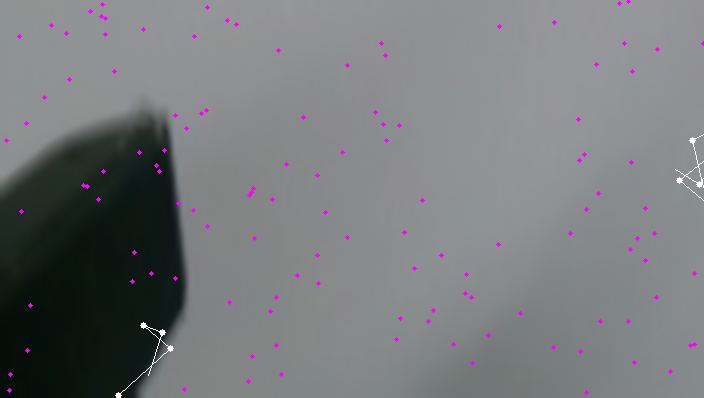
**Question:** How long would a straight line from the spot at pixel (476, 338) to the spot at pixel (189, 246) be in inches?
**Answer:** My estimate is 2.5 inches.

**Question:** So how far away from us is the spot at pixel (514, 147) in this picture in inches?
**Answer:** I'd estimate 7.1 inches.

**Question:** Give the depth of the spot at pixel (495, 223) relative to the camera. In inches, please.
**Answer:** About 6.8 inches.

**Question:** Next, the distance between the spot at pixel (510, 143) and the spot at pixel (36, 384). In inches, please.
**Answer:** I'd say 4.9 inches.

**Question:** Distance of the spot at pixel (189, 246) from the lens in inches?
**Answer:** It's about 7.2 inches away.

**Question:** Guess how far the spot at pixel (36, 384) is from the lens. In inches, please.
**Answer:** 2.9 inches.

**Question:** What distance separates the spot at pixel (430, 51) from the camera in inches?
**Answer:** Roughly 7.8 inches.

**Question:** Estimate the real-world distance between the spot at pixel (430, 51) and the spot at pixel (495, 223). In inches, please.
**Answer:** Around 1.9 inches.

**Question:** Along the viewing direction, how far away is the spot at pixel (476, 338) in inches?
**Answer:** Its depth is about 6.3 inches.

